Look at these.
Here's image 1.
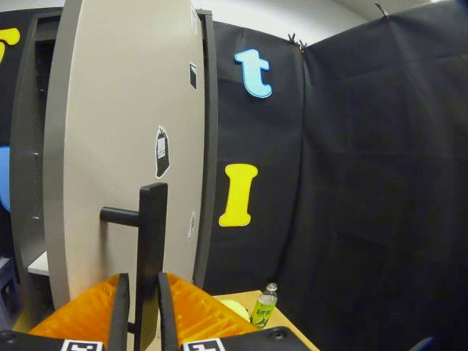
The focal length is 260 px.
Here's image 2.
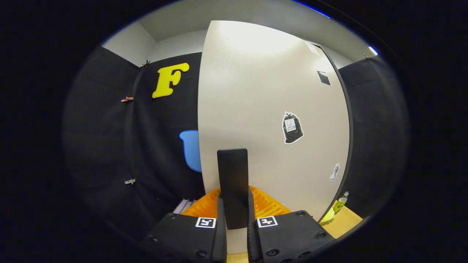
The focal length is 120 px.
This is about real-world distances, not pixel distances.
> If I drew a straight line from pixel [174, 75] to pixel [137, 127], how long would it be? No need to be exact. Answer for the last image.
50cm
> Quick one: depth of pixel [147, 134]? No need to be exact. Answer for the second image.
67cm
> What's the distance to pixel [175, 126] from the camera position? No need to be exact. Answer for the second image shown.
71cm
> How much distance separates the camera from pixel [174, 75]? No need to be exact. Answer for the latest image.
66cm
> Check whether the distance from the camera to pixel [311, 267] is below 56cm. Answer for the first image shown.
no
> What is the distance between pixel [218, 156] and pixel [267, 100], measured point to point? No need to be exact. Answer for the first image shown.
43cm
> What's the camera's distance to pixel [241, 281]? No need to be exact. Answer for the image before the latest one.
133cm
